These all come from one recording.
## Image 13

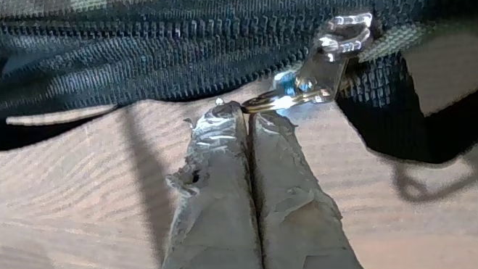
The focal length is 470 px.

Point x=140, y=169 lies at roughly three hundred twenty-one millimetres from the camera.
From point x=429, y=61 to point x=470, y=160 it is fifty-eight millimetres.
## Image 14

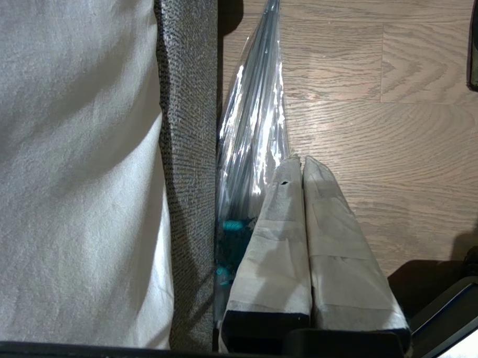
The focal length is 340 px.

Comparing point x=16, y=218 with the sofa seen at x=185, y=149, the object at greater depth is the sofa seen at x=185, y=149.
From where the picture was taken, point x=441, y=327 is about three hundred forty millimetres away.
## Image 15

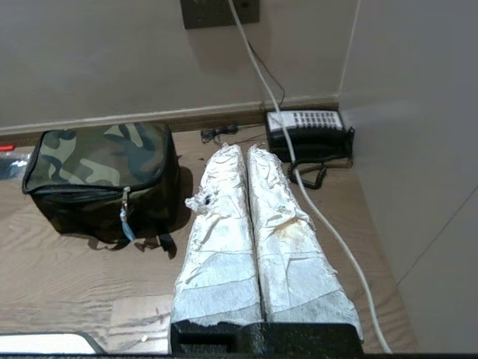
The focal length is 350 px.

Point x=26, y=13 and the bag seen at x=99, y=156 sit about three hundred fifty-six millimetres from each other.
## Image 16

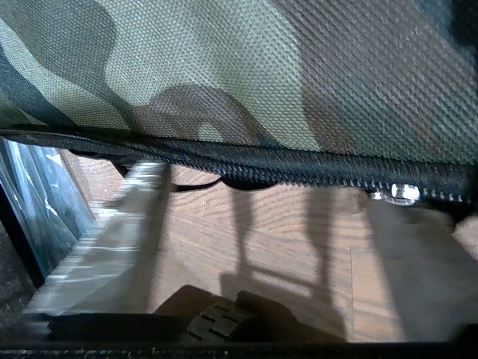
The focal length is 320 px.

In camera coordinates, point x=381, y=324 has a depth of two hundred ninety-seven millimetres.
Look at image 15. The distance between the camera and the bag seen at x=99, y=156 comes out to seven hundred forty-five millimetres.
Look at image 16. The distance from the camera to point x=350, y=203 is two hundred sixty-three millimetres.
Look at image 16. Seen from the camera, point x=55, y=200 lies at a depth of five hundred thirty-two millimetres.
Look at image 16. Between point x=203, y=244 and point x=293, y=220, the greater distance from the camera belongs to point x=203, y=244.
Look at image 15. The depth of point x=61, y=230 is eight hundred twenty-three millimetres.
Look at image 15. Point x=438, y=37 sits five hundred sixteen millimetres from the camera.
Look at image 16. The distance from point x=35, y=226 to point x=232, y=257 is three hundred seventy-eight millimetres.
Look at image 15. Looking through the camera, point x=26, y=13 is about seven hundred twenty-nine millimetres away.
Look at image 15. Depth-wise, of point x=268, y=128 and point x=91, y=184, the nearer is point x=91, y=184.
